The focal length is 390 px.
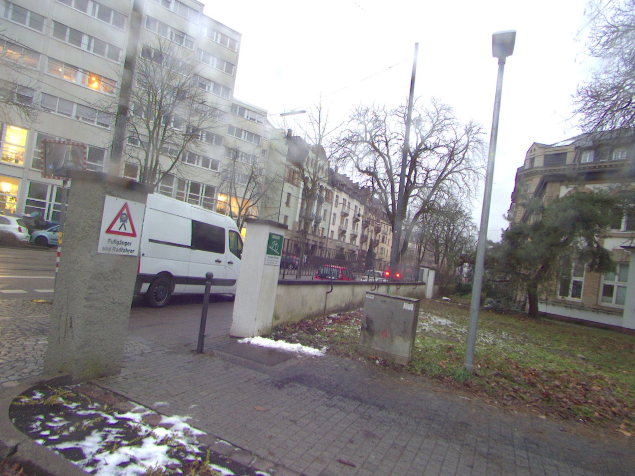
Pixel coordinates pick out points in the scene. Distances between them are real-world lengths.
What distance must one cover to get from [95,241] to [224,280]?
23.7 feet

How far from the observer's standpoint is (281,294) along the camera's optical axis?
6.99 meters

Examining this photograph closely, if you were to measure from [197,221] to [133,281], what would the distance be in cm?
587

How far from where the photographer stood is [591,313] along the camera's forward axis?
63.0 feet

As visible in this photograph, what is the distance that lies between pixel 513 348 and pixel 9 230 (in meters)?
23.4

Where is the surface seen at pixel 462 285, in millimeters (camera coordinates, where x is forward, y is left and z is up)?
(29423, -10695, -3438)

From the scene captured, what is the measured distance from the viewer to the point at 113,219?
11.9 feet

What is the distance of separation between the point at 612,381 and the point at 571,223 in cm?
1052

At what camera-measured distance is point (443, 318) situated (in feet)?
41.1

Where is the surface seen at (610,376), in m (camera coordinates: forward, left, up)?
(6.92, -5.04, -2.30)

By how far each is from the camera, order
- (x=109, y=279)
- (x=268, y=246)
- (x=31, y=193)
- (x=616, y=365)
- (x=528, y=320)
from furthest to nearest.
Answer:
(x=31, y=193) > (x=528, y=320) > (x=616, y=365) > (x=268, y=246) > (x=109, y=279)

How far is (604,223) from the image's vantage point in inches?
601

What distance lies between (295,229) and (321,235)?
485 inches

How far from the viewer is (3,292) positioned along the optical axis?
315 inches

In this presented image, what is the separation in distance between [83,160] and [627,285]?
2382cm

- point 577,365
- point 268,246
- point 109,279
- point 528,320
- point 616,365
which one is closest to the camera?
point 109,279

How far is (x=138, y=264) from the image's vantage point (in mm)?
3947

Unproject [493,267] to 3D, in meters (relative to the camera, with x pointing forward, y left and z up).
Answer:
(17.40, -7.68, -1.23)

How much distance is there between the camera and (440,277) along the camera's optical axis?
2624 cm

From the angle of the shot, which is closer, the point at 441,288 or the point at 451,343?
the point at 451,343

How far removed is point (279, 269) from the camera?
22.0 feet

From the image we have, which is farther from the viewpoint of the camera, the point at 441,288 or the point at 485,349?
the point at 441,288

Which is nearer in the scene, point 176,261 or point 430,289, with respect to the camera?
point 176,261
